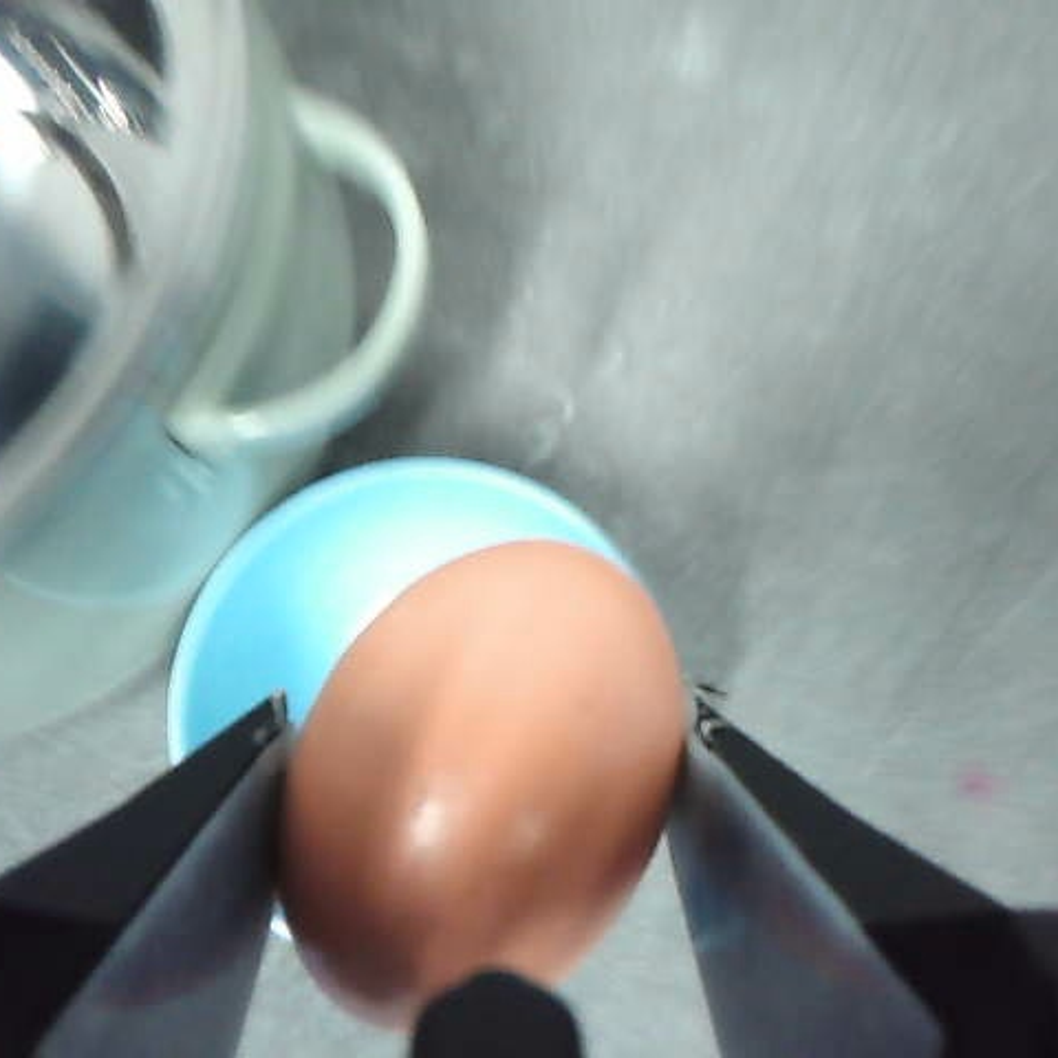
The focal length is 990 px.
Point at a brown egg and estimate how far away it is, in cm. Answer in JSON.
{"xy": [486, 770], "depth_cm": 9.6}
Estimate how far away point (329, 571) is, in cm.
26.7
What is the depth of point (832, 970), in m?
0.083
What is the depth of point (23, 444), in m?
0.173
